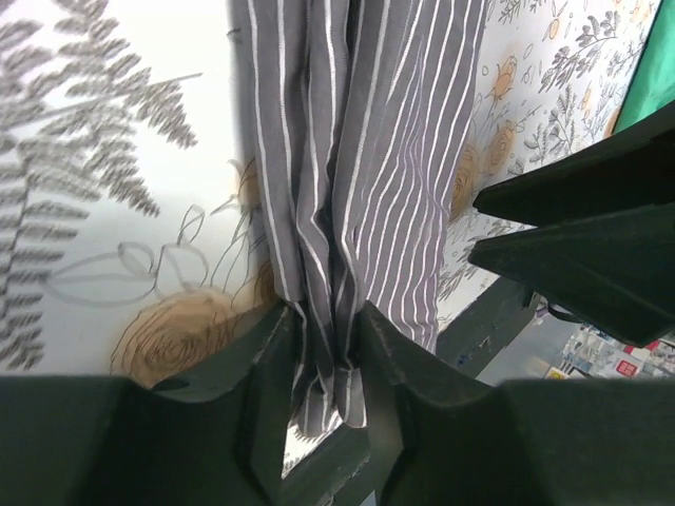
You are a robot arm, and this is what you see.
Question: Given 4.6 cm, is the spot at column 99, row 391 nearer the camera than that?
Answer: Yes

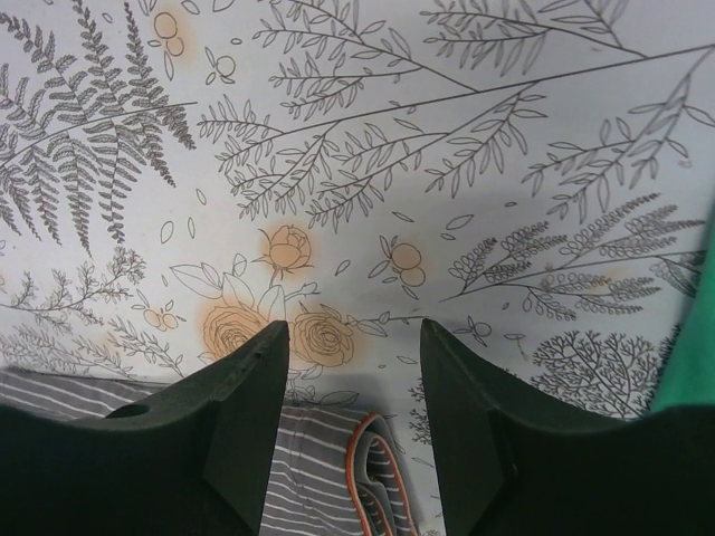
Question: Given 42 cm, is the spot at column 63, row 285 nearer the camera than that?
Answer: Yes

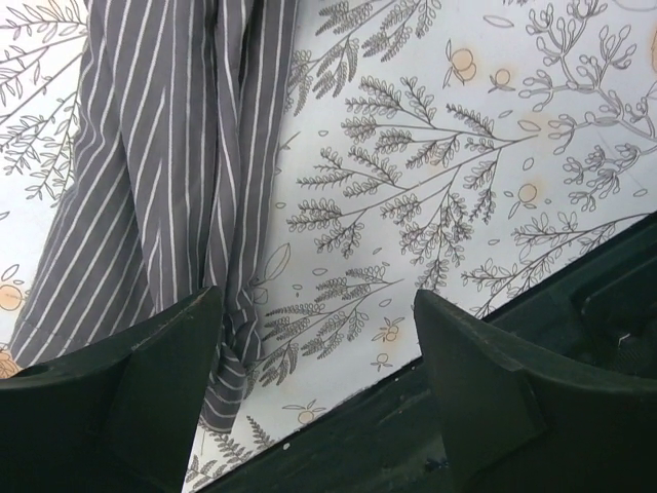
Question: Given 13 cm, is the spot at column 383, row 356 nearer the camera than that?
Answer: No

